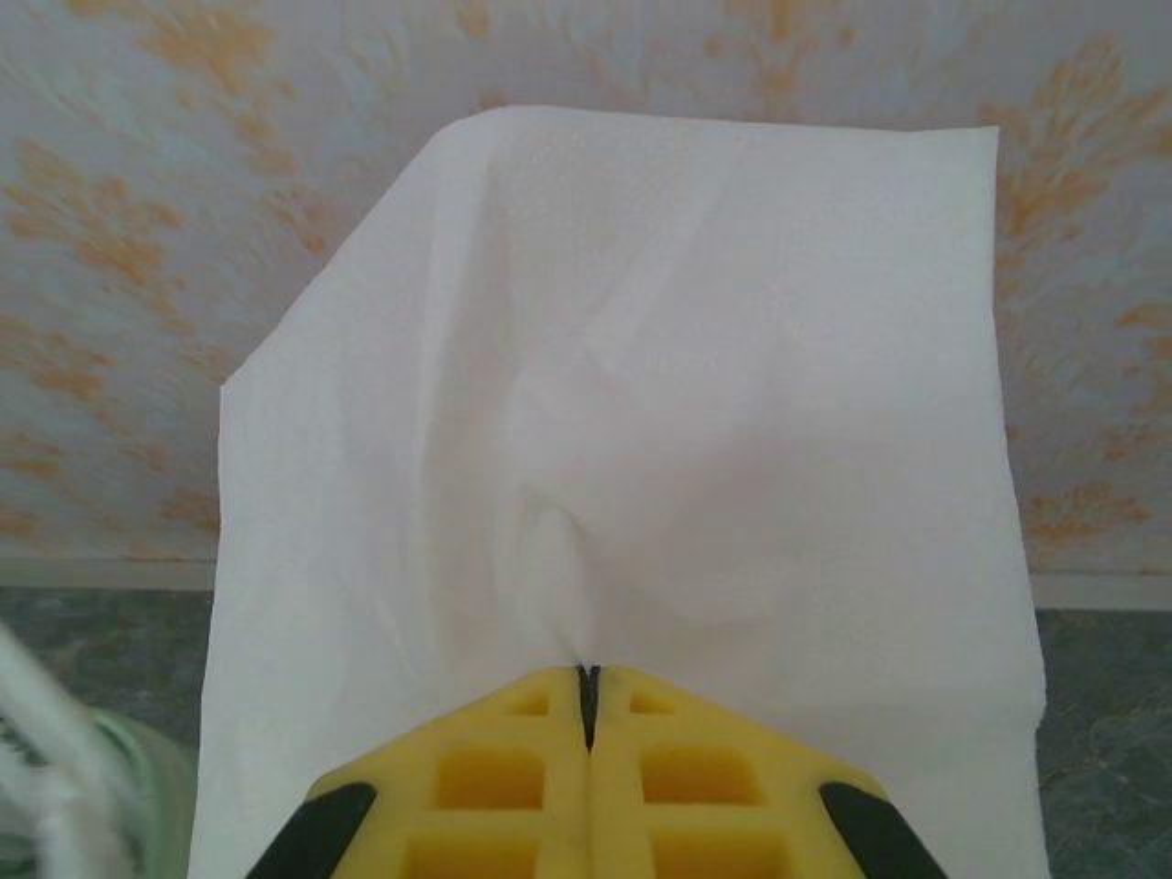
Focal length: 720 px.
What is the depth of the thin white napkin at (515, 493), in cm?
15.1
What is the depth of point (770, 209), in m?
0.16
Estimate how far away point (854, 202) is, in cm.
15.5
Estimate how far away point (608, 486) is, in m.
0.15
